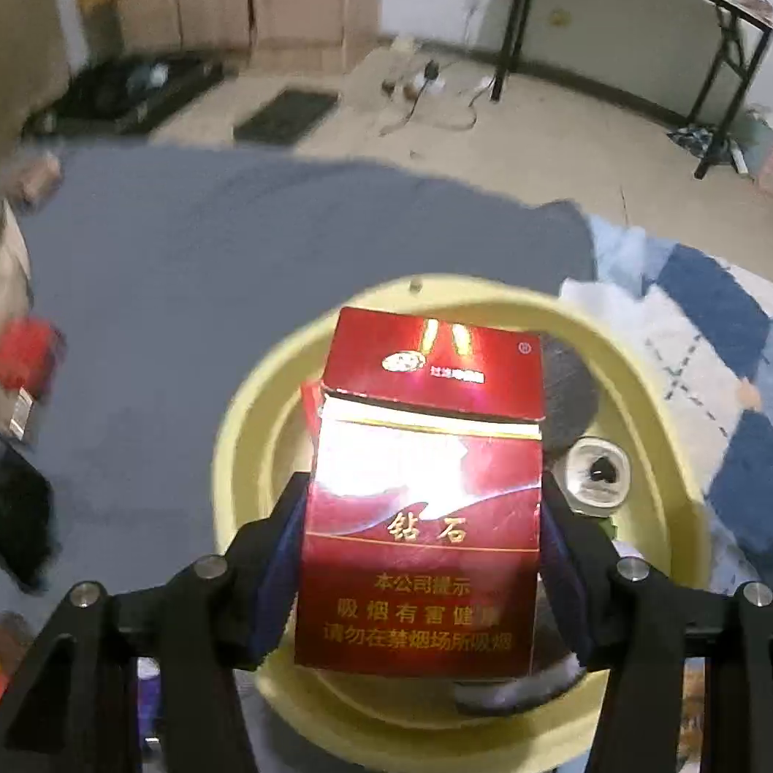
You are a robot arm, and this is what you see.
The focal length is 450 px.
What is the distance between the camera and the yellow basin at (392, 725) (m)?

0.161m

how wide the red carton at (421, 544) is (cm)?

5.0cm

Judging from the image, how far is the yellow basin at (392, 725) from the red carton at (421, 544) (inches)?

5.9in

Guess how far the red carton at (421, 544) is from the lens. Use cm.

8.9cm

